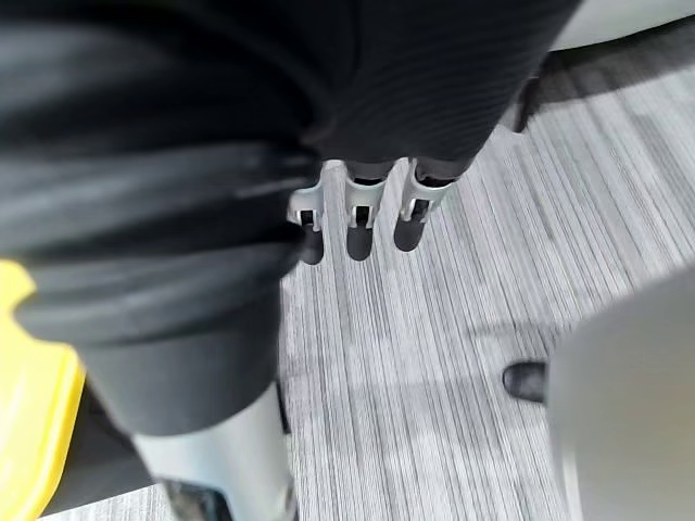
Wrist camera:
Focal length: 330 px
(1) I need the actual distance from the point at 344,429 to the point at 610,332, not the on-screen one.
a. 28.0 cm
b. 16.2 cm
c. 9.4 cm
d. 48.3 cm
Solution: d
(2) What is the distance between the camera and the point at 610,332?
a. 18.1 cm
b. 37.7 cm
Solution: a
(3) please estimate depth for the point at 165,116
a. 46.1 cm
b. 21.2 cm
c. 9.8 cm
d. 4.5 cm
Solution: d
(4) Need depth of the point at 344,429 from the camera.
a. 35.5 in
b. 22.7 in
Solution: b
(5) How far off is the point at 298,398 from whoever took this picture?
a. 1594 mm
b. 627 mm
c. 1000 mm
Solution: b
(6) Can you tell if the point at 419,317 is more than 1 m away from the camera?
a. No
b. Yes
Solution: a
